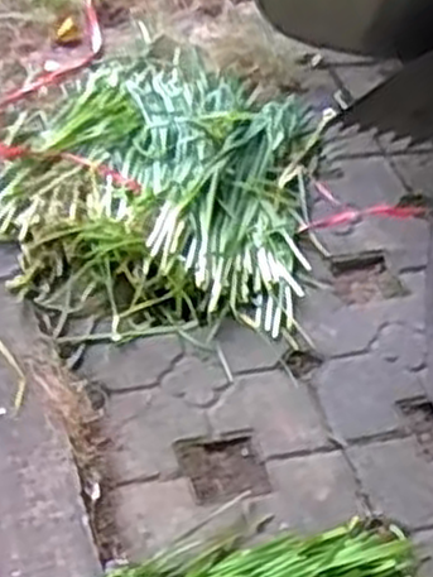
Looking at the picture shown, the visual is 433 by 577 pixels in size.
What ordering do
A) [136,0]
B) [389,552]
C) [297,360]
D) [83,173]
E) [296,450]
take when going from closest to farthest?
[389,552] < [296,450] < [297,360] < [83,173] < [136,0]

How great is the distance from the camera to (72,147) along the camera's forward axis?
1246 mm

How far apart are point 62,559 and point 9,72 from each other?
76.7 cm

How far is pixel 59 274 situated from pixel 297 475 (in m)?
0.37

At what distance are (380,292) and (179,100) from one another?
1.287 feet

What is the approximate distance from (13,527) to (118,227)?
1.290 ft

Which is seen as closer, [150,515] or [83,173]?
[150,515]

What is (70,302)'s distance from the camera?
3.643 ft

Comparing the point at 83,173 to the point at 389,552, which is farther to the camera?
the point at 83,173

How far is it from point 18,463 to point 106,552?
129 mm

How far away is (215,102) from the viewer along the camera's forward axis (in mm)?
1354

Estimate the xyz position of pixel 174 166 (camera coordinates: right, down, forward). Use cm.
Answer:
(-5.0, -14.7, 123.8)

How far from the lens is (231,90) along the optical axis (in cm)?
139.9

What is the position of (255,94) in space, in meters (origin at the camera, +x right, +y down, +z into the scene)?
(0.056, -0.265, 1.413)

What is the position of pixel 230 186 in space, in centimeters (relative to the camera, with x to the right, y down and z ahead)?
(1.8, -12.0, 121.0)

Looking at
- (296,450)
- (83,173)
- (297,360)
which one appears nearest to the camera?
(296,450)

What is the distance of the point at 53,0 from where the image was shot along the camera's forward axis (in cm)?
158.8

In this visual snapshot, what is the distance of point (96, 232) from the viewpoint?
114.9 cm

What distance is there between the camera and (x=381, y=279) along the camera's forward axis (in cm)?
120.5

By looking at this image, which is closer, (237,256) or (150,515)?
(150,515)

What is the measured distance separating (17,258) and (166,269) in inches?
6.81

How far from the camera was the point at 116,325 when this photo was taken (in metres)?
1.09

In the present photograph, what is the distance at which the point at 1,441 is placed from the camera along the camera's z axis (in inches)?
37.77
